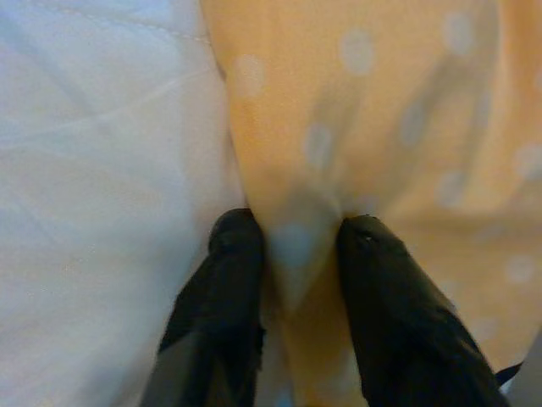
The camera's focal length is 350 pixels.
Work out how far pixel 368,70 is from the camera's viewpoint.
80 mm.
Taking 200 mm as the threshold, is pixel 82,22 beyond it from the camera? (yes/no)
No.
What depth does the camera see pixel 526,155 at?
104 mm.
